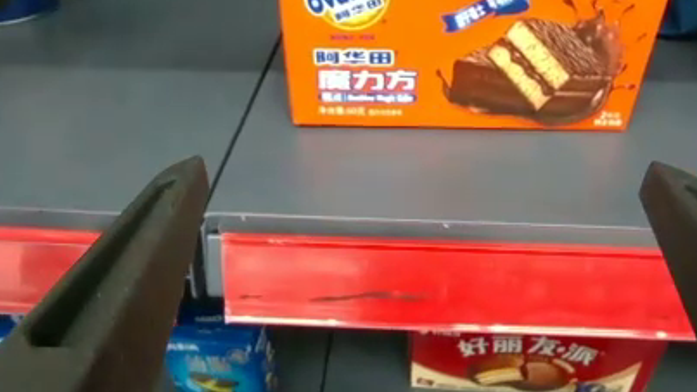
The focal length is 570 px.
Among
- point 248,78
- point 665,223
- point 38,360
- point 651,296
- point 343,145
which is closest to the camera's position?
point 38,360

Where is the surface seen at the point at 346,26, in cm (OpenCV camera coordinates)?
(0.0, -8.1, 27.1)

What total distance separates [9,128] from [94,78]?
0.060m

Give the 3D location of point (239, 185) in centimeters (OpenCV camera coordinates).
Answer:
(-5.1, -0.5, 27.2)

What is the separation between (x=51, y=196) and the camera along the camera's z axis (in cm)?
27.2

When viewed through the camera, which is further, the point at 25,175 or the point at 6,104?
the point at 6,104

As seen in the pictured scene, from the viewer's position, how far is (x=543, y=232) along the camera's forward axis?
9.68 inches

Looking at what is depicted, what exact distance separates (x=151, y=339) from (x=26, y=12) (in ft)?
1.361

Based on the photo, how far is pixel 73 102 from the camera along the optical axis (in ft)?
1.106

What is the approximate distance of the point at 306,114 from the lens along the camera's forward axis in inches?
11.97

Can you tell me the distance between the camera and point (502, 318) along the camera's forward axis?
25.6 cm

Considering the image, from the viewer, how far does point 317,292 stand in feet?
0.844

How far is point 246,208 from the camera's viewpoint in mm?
260

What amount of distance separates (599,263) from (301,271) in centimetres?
13.1

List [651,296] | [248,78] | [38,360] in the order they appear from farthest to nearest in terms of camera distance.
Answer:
1. [248,78]
2. [651,296]
3. [38,360]

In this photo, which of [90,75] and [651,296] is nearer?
[651,296]

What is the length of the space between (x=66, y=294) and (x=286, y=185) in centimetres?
18.7

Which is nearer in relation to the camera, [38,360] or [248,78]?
[38,360]

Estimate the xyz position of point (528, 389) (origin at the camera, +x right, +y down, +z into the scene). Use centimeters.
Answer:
(20.8, 22.4, 63.6)

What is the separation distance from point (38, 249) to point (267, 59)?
180mm

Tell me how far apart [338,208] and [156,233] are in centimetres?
15.9

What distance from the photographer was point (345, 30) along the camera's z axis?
27.2 centimetres

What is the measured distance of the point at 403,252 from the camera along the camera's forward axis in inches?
9.72
